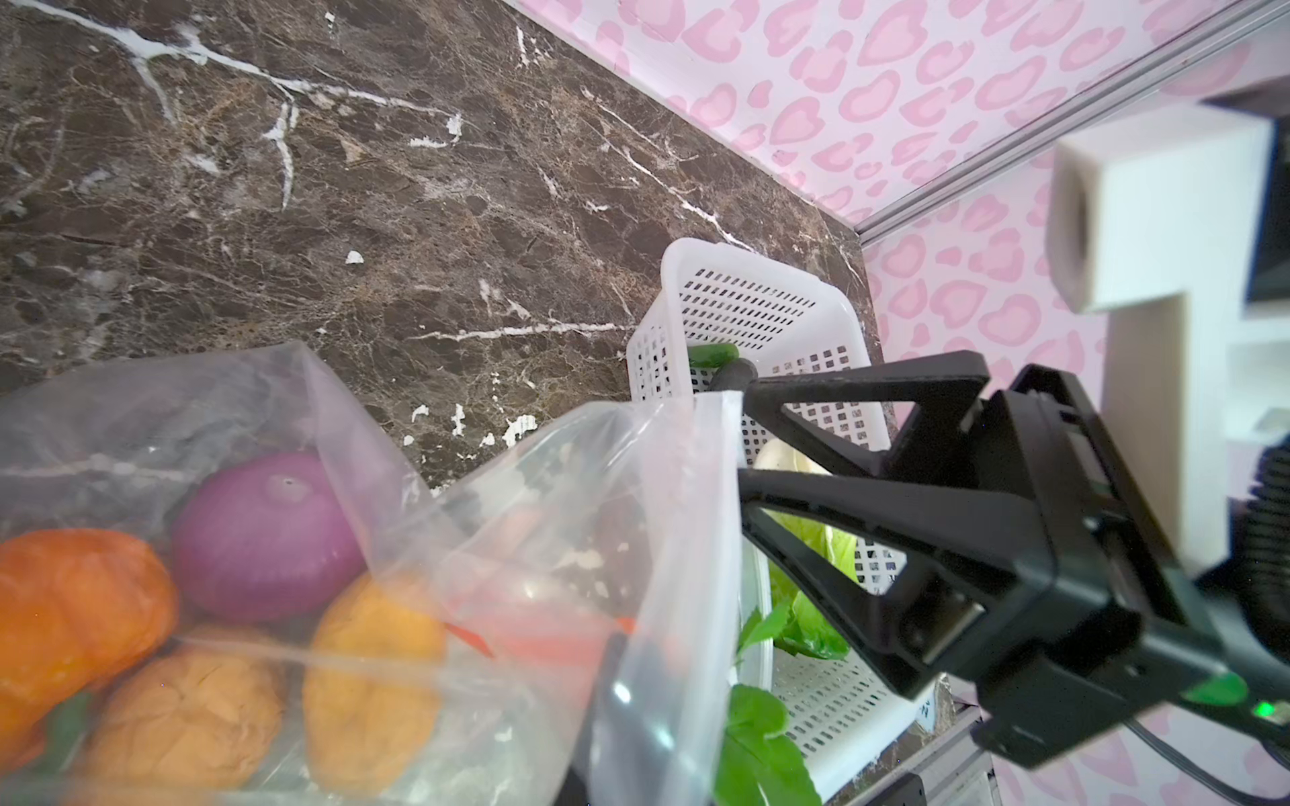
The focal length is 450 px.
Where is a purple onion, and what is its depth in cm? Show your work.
Location: (262, 535)
Edge pixels: (235, 466), (285, 617)
Size in pixels = sqrt((285 - 235)^2 + (617 - 466)^2) = 159 px
True size ≈ 6.7 cm
Depth = focal length * true size / size in pixels = 450 * 6.7 / 159 = 19.0 cm
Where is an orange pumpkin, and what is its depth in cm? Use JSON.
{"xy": [91, 592], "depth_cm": 15.4}
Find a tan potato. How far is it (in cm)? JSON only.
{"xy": [369, 714], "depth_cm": 18.6}
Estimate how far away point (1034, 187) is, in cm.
65.6
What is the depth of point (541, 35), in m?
0.445
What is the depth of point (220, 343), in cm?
24.3
